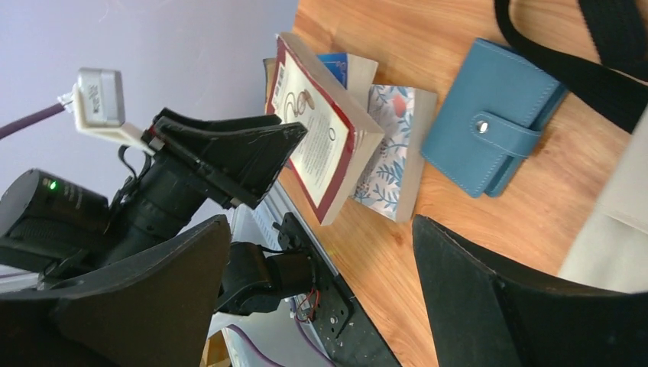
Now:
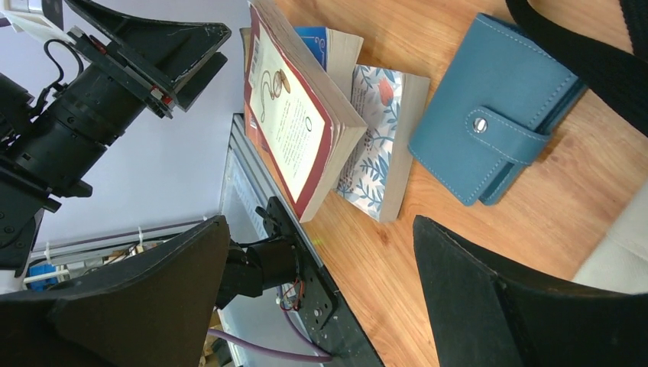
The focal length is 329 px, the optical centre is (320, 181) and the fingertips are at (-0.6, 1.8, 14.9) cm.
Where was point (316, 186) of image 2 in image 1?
[337, 192]
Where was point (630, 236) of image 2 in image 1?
[615, 206]
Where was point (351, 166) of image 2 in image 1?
[368, 173]
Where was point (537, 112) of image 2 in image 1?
[529, 112]
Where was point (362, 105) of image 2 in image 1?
[378, 118]
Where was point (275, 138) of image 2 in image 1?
[298, 151]
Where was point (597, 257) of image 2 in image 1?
[587, 230]
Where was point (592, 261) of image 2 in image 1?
[584, 235]
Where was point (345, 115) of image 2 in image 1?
[366, 124]
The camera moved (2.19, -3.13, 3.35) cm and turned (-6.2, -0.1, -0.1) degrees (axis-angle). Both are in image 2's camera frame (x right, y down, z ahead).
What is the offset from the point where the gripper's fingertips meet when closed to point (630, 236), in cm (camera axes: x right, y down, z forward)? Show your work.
Same point in image 1: (615, 206)
Lens distortion: small
Without the rotation = (615, 206) rotated by (6.2, 0.1, 0.1) degrees = (615, 171)
Disparity in y = 171 - 236 = -65 px
Pixels from centre = 171 - 181 = -10 px
Depth = (focal length * move down - pixels from centre * move ahead) / disparity = (329 * (-3.13) - (-10) * 3.35) / (-65) = (-1029.77 - (-33.5)) / (-65) = -996.27 / (-65) = 15.3 cm
Right of the camera ~ 14.6 cm
Down from the camera ~ 2.6 cm
Offset = (right, down, depth) - fingertips = (14.6, 2.6, 15.3) - (-0.6, 1.8, 14.9) = (15.2, 0.8, 0.4) cm
If I closed now, would that point be between the fingertips? no
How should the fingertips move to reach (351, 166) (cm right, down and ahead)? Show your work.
Same point in image 1: (368, 173)
Lens distortion: small
Without the rotation = (368, 173) rotated by (6.2, 0.1, 0.1) degrees = (369, 137)
Disparity in y = 137 - 166 = -29 px
Pixels from centre = 137 - 181 = -44 px
Depth = (focal length * move down - pixels from centre * move ahead) / disparity = (329 * (-3.13) - (-44) * 3.35) / (-29) = (-1029.77 - (-147.4)) / (-29) = -882.37 / (-29) = 30.4 cm
Right of the camera = (x - centre x) * depth / focal length = (351 - 320) * 30.4 / 329 = 2.9 cm
Down from the camera = (y - centre y) * depth / focal length = (166 - 181) * 30.4 / 329 = -1.4 cm
Offset = (right, down, depth) - fingertips = (2.9, -1.4, 30.4) - (-0.6, 1.8, 14.9) = (3.5, -3.2, 15.5) cm
If I closed now, would that point be between the fingertips? no
